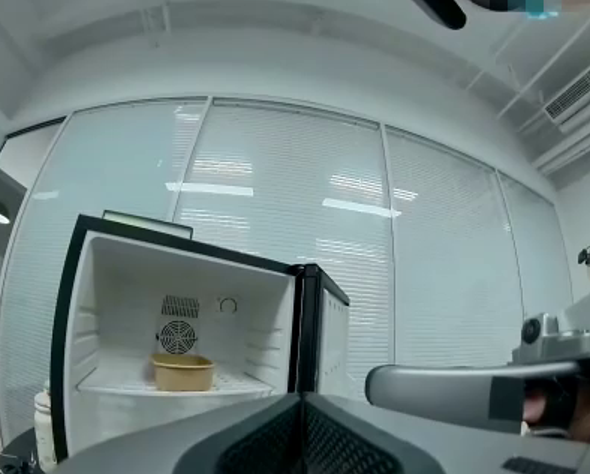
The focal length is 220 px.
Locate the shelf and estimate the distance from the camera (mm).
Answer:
(249, 386), 399 mm

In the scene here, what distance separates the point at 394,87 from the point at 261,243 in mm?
1710

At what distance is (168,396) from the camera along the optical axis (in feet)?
0.94

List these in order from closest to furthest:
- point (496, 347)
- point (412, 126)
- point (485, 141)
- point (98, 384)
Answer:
point (98, 384) → point (496, 347) → point (412, 126) → point (485, 141)

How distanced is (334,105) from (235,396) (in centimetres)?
163.3

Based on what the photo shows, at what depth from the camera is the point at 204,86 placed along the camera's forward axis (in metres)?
1.37

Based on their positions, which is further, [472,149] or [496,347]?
[472,149]

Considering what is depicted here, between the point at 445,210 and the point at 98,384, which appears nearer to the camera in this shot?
the point at 98,384

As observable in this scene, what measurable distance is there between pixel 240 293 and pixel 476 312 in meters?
1.30

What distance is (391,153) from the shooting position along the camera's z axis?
135.7 centimetres

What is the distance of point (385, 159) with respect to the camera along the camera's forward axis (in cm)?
132.7

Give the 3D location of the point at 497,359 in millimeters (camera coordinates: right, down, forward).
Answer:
(1243, 670, 946)

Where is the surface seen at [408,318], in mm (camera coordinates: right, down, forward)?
(546, 374, 959)

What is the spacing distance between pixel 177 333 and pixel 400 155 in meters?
1.51

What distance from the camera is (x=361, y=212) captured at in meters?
1.15

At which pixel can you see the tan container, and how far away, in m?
(181, 372), 0.312 m

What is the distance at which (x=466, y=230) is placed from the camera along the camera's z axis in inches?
48.69

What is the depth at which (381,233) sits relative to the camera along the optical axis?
1119 millimetres

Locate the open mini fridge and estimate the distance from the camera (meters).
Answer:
(111, 302), 0.405 meters

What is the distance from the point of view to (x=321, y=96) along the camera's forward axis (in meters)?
1.45
